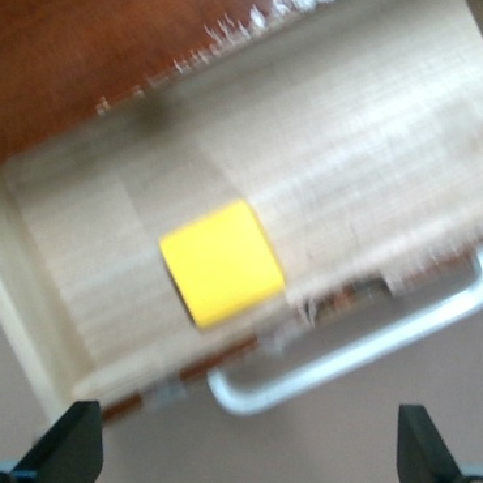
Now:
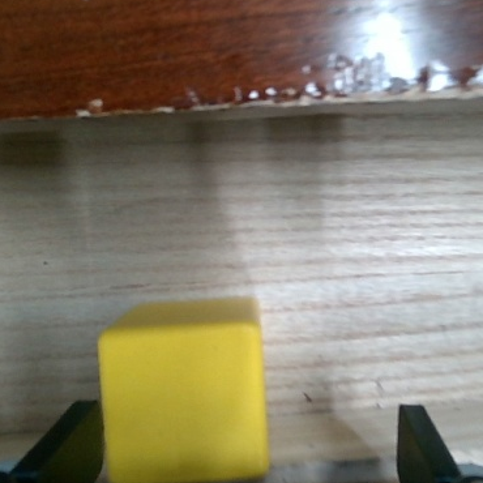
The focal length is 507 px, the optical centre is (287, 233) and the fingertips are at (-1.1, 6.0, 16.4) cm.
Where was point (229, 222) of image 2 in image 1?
[214, 165]
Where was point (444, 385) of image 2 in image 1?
[396, 213]
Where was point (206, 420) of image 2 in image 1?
[238, 272]
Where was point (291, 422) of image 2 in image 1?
[304, 273]
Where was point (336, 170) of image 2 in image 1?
[266, 105]
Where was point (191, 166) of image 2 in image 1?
[176, 140]
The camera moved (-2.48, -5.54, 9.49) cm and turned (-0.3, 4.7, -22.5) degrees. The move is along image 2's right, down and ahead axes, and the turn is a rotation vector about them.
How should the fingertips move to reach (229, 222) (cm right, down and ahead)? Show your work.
Match in image 1: (214, 165)
Lens distortion: small
With the camera's turn undone = (214, 165) rotated by (0.3, -4.7, 22.5) degrees = (205, 130)
Shift in y = 130 − 222 = -92 px
Pixels from centre = 130 − 233 = -103 px
Depth = (focal length × move down − pixels from centre × move ahead) ÷ shift = (507 × (-5.54) − (-103) × 9.49) ÷ (-92) = (-2808.78 − (-977.47)) ÷ (-92) = -1831.31 ÷ (-92) = 19.9 cm
Right of the camera = (x − centre x) × depth ÷ focal length = (229 − 287) × 19.9 ÷ 507 = -2.3 cm
Down from the camera = (y − centre y) × depth ÷ focal length = (222 − 233) × 19.9 ÷ 507 = -0.4 cm
From the fingertips = (right, down, depth) − fingertips = (-2.3, -0.4, 19.9) − (-1.1, 6.0, 16.4) = (-1.2, -6.4, 3.5) cm
If I closed now, would that point be between the fingertips? no
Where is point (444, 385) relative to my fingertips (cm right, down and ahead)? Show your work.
Match in image 1: (396, 213)
Lens distortion: small
With the camera's turn undone = (396, 213) rotated by (0.3, -4.7, 22.5) degrees = (354, 245)
Shift in y = 245 − 385 = -140 px
Pixels from centre = 245 − 233 = 12 px
Depth = (focal length × move down − pixels from centre × move ahead) ÷ shift = (507 × (-5.54) − 12 × 9.49) ÷ (-140) = (-2808.78 − 113.88) ÷ (-140) = -2922.66 ÷ (-140) = 20.9 cm
Right of the camera = (x − centre x) × depth ÷ focal length = (444 − 287) × 20.9 ÷ 507 = 6.5 cm
Down from the camera = (y − centre y) × depth ÷ focal length = (385 − 233) × 20.9 ÷ 507 = 6.3 cm
From the fingertips = (right, down, depth) − fingertips = (6.5, 6.3, 20.9) − (-1.1, 6.0, 16.4) = (7.6, 0.3, 4.5) cm
If I closed now, would that point be between the fingertips? no
